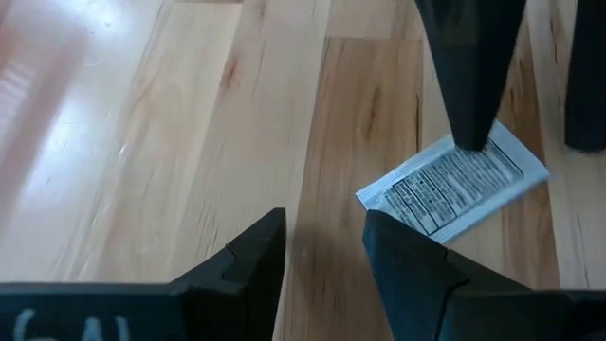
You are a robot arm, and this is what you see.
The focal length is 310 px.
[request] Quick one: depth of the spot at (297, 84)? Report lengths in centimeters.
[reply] The spot at (297, 84) sits about 12.6 cm away.
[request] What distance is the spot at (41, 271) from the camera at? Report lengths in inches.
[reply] Around 4.2 in.
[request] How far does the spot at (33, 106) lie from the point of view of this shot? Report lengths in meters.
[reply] Approximately 0.128 m.
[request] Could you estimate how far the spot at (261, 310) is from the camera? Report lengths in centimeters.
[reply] Around 6.6 cm.
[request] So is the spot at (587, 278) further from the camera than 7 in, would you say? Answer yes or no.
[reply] no
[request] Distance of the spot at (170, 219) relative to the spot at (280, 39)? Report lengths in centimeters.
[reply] approx 8.7 cm
